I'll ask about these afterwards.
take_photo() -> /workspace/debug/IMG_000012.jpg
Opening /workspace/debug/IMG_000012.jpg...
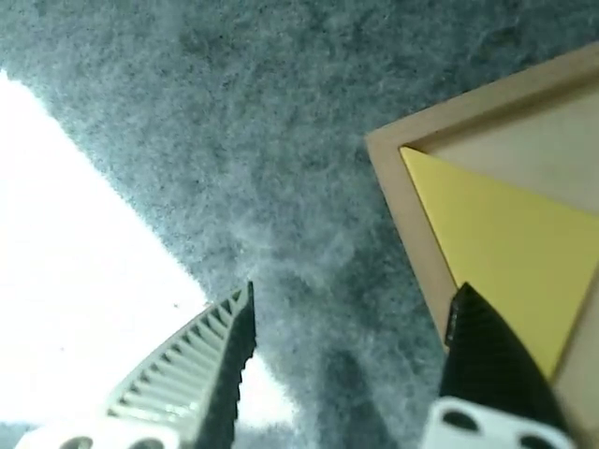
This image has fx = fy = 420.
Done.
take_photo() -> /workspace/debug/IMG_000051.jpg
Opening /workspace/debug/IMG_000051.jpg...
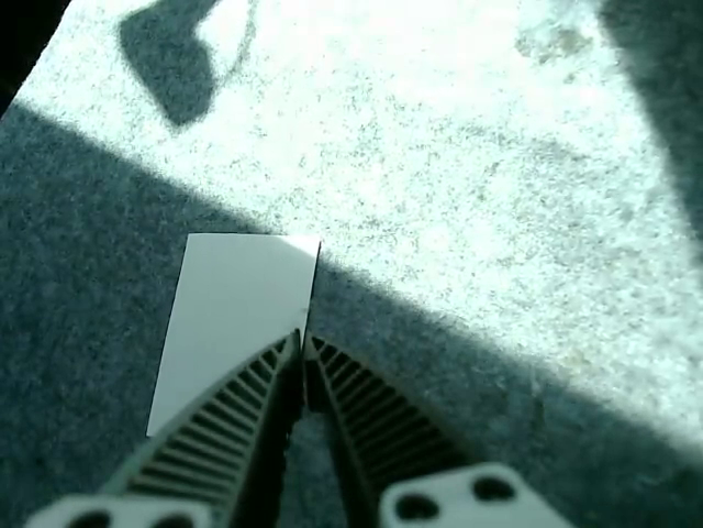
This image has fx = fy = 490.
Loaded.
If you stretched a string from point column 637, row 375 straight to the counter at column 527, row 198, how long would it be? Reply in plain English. As the crow flies, point column 637, row 375 to the counter at column 527, row 198 is 2.7 inches.
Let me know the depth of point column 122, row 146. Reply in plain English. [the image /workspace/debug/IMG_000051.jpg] The distance from the camera to point column 122, row 146 is 10.3 inches.
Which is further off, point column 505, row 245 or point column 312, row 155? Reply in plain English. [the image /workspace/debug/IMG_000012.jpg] Of point column 505, row 245 and point column 312, row 155, the one farther from the camera is point column 312, row 155.
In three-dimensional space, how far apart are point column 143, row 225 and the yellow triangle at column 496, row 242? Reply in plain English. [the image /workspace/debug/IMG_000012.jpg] The direct distance between point column 143, row 225 and the yellow triangle at column 496, row 242 works out to 5.3 inches.
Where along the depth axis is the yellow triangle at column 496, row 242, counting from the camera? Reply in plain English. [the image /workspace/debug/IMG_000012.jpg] Looking through the camera, the yellow triangle at column 496, row 242 is about 5.4 inches away.
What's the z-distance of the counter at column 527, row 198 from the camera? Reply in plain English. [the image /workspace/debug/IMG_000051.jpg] The counter at column 527, row 198 appears at a camera distance of 7.0 inches.
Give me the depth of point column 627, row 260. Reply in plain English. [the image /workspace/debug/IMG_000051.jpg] Point column 627, row 260 appears at a camera distance of 6.4 inches.
